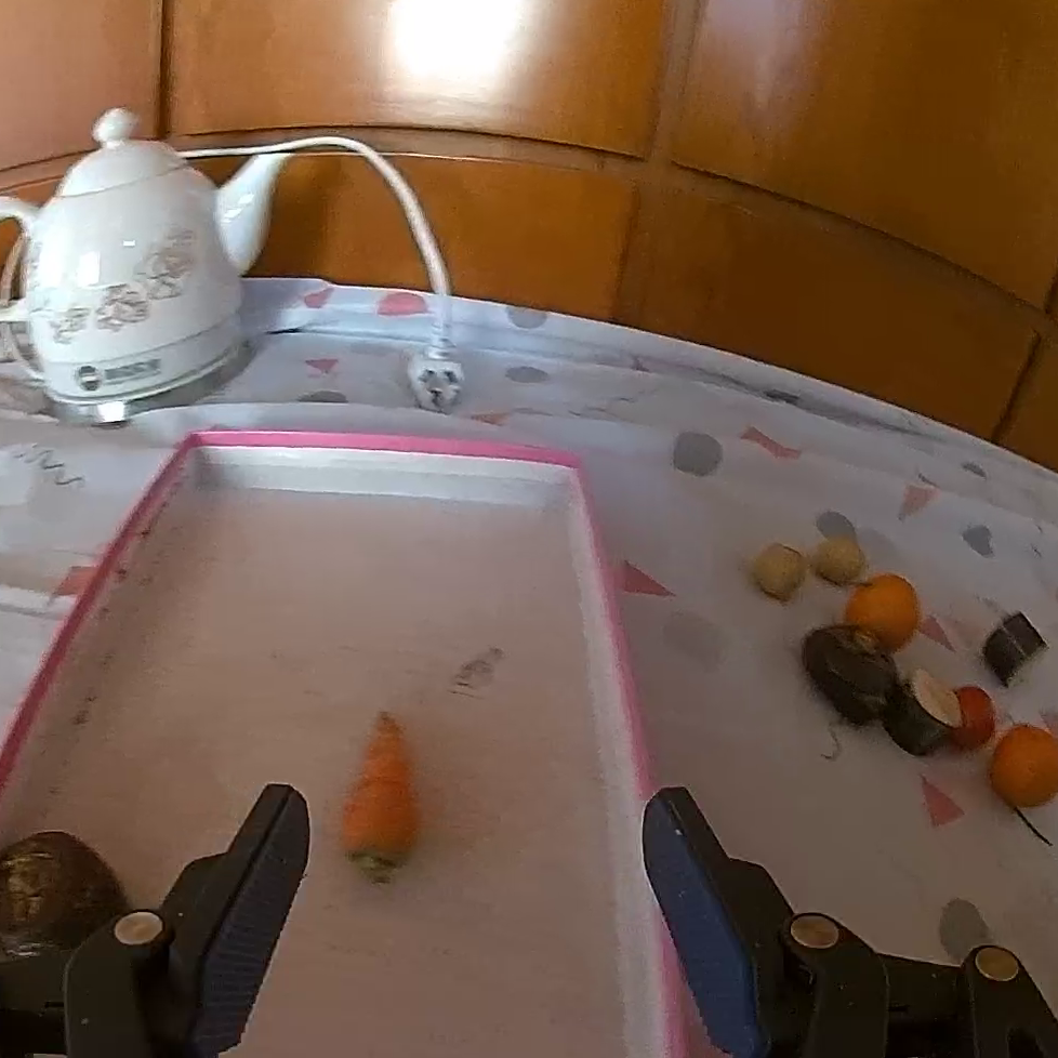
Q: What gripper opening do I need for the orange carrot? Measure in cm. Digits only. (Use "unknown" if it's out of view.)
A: 2.1
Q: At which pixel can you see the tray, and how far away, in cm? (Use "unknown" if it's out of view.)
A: (594, 559), 24.7cm
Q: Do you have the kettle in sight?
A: Yep.
